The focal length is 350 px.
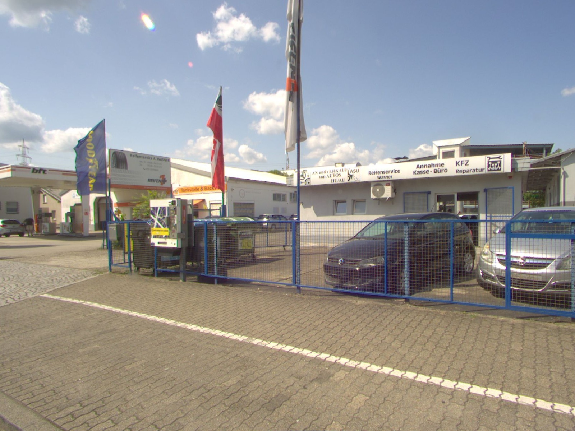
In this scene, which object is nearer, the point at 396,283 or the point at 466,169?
the point at 396,283

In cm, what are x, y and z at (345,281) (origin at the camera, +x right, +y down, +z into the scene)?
(106, 115, 632)

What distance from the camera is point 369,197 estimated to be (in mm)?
15333

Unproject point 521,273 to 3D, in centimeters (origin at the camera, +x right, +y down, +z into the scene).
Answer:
(348, 83, 501)

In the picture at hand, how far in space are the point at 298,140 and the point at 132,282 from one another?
4831 mm

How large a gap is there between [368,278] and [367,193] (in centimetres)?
987

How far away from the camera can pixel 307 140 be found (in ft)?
20.9

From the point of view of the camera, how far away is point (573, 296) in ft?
15.4

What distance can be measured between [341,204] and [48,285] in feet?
38.0

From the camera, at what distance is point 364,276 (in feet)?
18.2

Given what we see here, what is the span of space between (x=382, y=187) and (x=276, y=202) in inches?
875

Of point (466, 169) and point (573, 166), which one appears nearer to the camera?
point (466, 169)

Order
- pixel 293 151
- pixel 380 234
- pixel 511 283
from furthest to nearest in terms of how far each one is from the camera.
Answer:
pixel 293 151
pixel 380 234
pixel 511 283

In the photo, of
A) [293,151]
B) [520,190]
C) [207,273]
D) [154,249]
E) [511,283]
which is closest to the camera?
[511,283]

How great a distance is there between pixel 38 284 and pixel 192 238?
3.46m

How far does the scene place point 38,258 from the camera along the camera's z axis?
1348 cm

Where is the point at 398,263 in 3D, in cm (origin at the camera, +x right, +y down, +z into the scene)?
(172, 70, 532)

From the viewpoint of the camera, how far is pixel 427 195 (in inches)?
547

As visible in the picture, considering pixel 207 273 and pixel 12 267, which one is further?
pixel 12 267

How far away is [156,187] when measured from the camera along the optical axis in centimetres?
1098

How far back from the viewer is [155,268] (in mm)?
9209

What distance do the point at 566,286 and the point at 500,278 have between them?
0.81 meters

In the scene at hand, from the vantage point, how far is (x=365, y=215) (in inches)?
609
